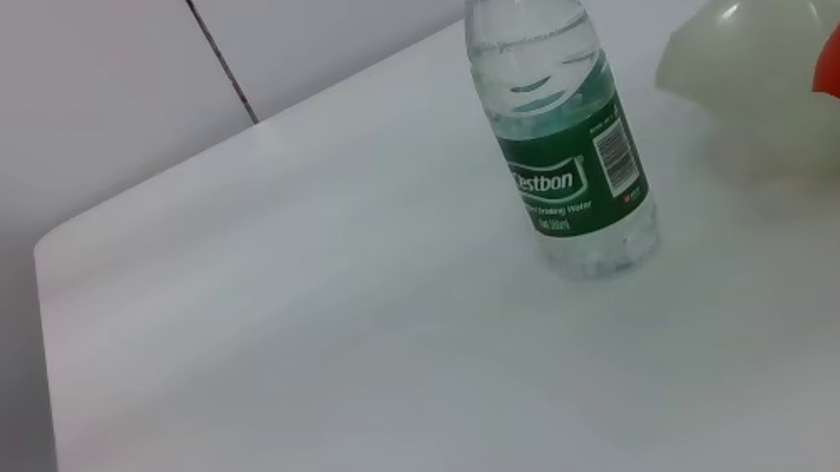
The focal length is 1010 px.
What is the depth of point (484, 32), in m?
0.437
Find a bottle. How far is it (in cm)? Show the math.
Location: (541, 71)
Endpoints: (483, 108), (604, 59)
Apparent size = sqrt((604 - 483)^2 + (108 - 59)^2) = 131 px
Physical size ≈ 5.8 cm
Depth = focal length * physical size / apparent size = 1010 * 5.8 / 131 = 44.7 cm
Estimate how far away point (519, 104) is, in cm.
44.1
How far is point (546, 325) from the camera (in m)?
0.471
